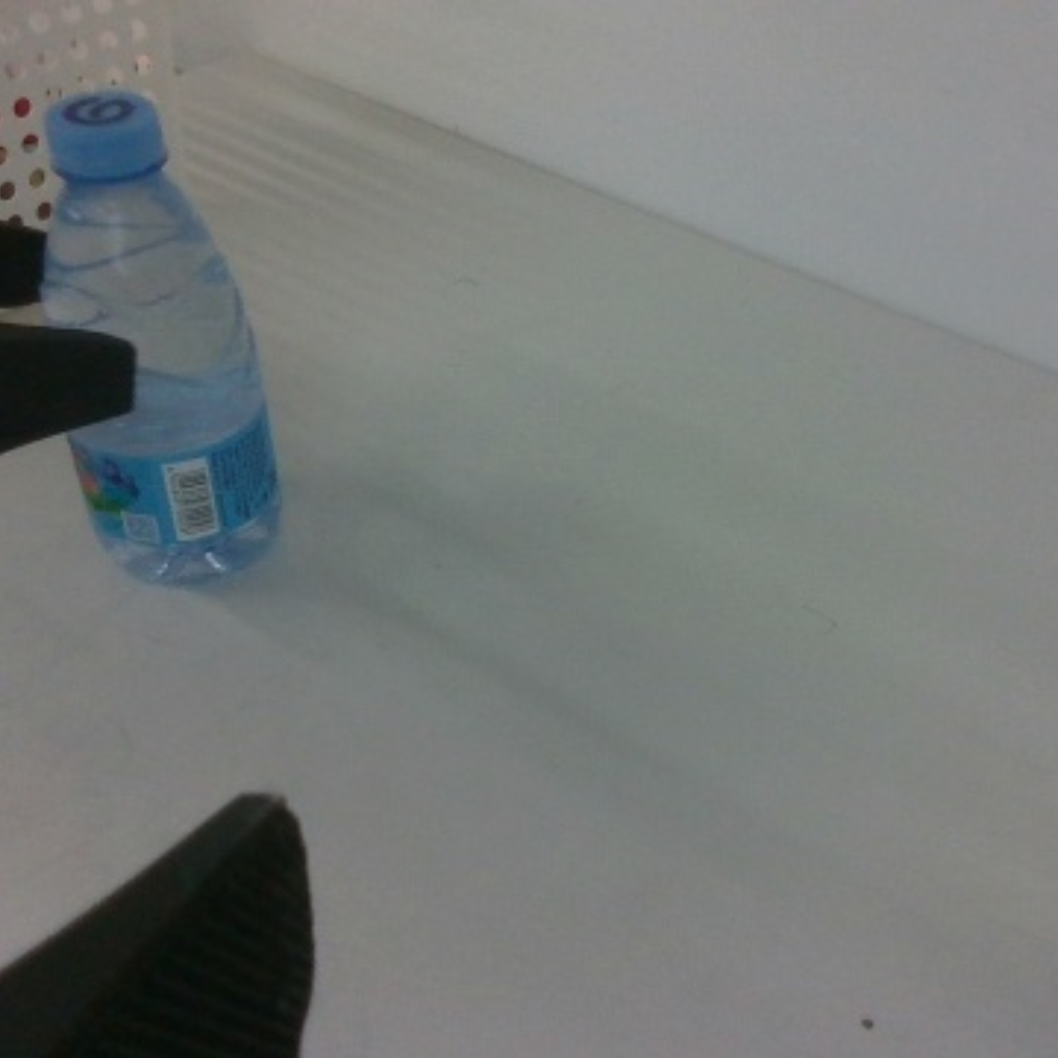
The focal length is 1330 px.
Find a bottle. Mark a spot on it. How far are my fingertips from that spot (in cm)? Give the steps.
Where the fingertips would meet: pixel (709, 880), depth ≈ 11.9 cm
Bottle: pixel (174, 465), depth ≈ 43.1 cm
Forward = object depth − fingertip depth = 43.1 − 11.9 = 31.2 cm
Right of the fingertips ≈ -15.6 cm
Down from the fingertips ≈ -5.1 cm
Straight-line distance = √(forward² + right² + down²) = √(31.2² + (-15.6)² + (-5.1)²) = 35.3 cm
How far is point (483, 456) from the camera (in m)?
0.538
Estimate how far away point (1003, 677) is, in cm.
45.9
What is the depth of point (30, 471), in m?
0.521
